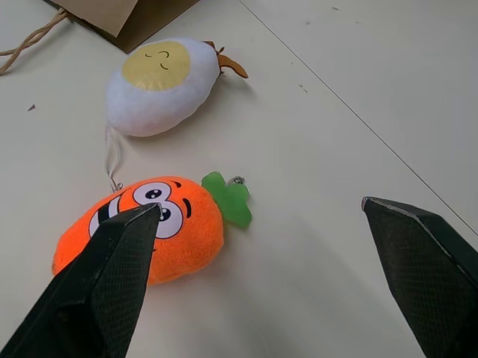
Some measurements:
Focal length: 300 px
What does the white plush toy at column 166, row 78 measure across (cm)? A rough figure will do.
6
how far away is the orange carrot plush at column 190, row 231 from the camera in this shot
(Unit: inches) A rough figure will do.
6
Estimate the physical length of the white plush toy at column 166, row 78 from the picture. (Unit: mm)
99
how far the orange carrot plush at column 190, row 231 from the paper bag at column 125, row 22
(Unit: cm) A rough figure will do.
20
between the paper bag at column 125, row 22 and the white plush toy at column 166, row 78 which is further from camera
paper bag
